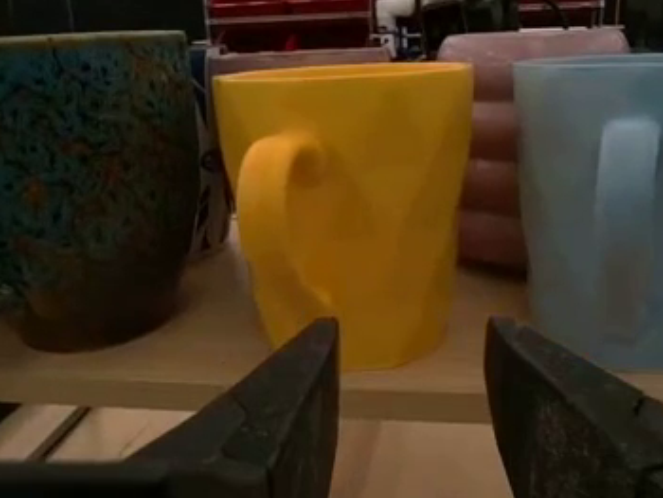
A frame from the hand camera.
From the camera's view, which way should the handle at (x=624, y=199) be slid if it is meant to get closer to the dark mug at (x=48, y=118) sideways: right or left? left
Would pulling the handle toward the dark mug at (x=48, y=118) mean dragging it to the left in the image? yes
